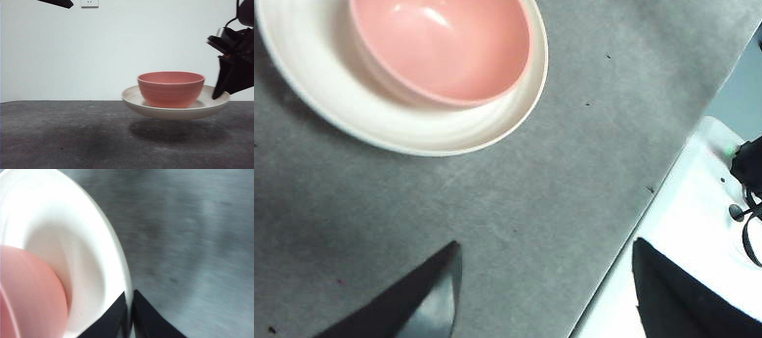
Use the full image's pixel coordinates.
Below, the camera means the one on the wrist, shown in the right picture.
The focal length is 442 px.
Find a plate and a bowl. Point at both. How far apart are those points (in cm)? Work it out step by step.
Plate: at (318, 77), depth ≈ 31.5 cm
Bowl: at (439, 20), depth ≈ 39.2 cm
Gap in the image plane ≈ 9.1 cm
Depth gap = 39.2 - 31.5 = 7.7 cm
Distance = √(gap in the image plane² + depth gap²) = √(9.1² + 7.7²) = 11.9 cm
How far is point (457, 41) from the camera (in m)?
0.402
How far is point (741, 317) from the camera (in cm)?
8.0
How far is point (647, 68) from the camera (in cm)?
52.3
